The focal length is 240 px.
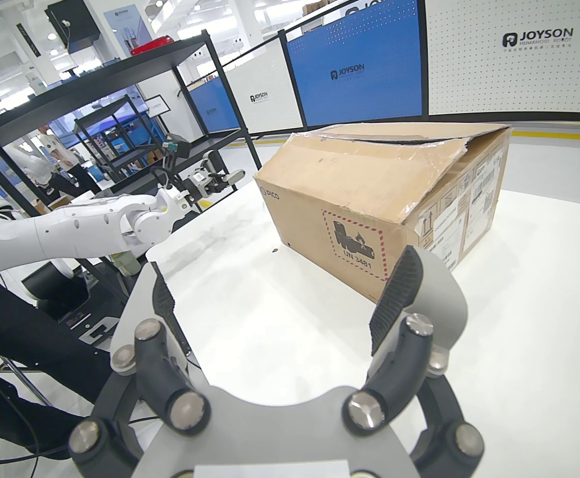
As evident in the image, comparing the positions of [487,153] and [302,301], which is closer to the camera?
[487,153]

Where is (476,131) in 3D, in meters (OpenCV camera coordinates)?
(0.208, -0.119, 0.264)

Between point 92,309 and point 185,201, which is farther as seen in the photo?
point 92,309

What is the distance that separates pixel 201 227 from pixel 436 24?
7.529 ft

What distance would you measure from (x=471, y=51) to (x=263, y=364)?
2.461 m

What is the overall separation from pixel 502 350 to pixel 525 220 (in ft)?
0.775

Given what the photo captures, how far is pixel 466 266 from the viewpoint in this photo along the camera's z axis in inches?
13.71

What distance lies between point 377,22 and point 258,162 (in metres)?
1.857

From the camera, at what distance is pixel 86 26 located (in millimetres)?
2832

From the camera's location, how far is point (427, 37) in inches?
69.69

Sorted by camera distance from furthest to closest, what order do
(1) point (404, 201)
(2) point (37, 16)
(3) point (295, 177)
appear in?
1. (2) point (37, 16)
2. (3) point (295, 177)
3. (1) point (404, 201)

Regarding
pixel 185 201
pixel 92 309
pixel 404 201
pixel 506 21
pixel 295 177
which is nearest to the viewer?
pixel 404 201

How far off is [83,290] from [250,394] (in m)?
1.339

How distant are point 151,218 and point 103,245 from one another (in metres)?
0.105

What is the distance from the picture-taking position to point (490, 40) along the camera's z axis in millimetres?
1557

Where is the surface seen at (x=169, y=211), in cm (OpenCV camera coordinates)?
(-27.1, -5.1, 51.8)

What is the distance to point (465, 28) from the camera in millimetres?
1596

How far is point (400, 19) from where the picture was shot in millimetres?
1796

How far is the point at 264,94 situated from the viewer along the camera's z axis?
3.105 metres

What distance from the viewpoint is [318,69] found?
8.093 feet

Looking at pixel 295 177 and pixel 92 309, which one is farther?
pixel 92 309

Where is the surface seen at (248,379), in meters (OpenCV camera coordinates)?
(-0.060, 0.197, 0.319)

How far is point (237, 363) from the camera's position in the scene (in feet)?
1.123
